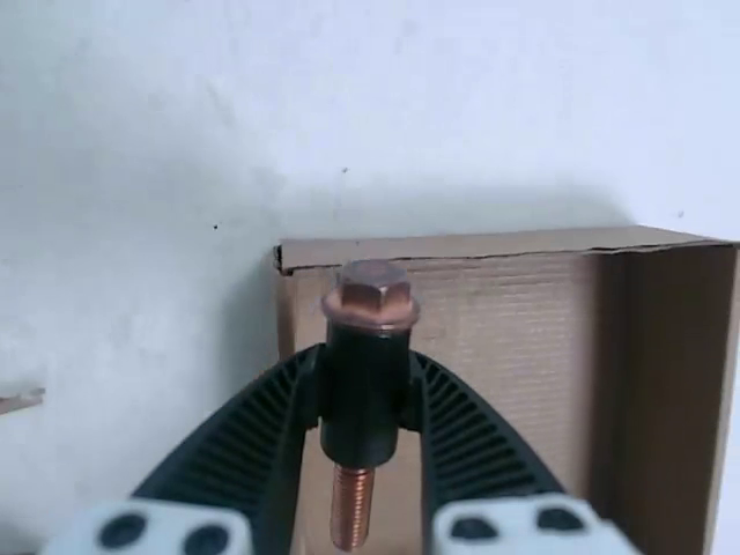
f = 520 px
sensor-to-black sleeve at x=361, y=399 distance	4.7 in
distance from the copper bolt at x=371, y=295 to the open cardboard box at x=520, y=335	4.9 in
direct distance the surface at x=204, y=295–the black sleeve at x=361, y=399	3.9 in
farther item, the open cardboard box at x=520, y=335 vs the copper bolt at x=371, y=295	the open cardboard box
